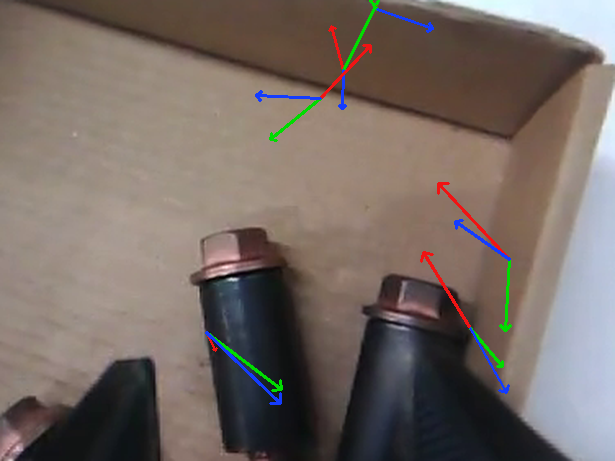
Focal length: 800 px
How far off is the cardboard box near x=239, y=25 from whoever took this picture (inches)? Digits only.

6.2

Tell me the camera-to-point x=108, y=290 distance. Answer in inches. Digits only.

6.8

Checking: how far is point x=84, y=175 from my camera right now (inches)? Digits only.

6.9

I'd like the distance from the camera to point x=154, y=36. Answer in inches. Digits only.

7.0

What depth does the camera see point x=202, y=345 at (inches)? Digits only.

6.7

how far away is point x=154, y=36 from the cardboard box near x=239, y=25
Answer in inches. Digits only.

1.2

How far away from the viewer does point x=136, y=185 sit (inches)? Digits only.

6.9

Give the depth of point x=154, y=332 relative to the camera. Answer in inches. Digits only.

6.7

